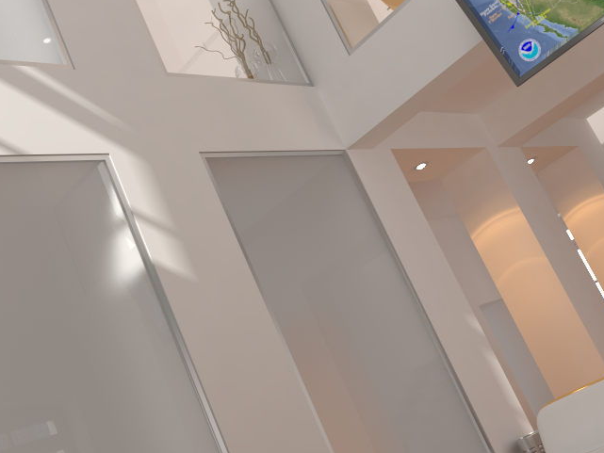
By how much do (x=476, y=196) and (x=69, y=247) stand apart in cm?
499

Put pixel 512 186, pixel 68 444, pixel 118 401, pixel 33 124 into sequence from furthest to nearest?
pixel 512 186 > pixel 33 124 > pixel 118 401 > pixel 68 444

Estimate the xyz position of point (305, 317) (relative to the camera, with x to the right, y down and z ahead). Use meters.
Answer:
(0.02, 0.59, 5.39)

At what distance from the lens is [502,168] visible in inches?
327

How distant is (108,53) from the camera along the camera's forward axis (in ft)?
17.7

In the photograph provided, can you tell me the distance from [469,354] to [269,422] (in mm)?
2177

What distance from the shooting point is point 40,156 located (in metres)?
4.62

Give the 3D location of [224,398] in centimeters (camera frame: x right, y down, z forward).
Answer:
(-43, 95, 461)

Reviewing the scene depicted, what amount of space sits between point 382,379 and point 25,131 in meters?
2.74

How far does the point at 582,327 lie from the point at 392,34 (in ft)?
11.3

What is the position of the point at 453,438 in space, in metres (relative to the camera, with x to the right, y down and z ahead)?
(1.05, 1.46, 5.76)

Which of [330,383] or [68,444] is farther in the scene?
[330,383]

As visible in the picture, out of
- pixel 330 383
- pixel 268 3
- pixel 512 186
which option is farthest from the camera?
pixel 512 186

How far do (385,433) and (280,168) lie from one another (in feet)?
6.52

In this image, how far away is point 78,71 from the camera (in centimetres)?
513

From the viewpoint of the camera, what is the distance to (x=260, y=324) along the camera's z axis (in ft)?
16.6

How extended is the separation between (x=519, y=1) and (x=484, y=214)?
3.32 meters

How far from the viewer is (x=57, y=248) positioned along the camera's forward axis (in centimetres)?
441

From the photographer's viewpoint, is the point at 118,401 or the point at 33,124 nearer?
the point at 118,401

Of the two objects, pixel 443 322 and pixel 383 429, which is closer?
pixel 383 429

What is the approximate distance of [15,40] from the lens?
16.2ft

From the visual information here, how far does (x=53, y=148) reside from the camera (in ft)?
15.4

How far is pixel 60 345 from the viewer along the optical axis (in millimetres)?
4145
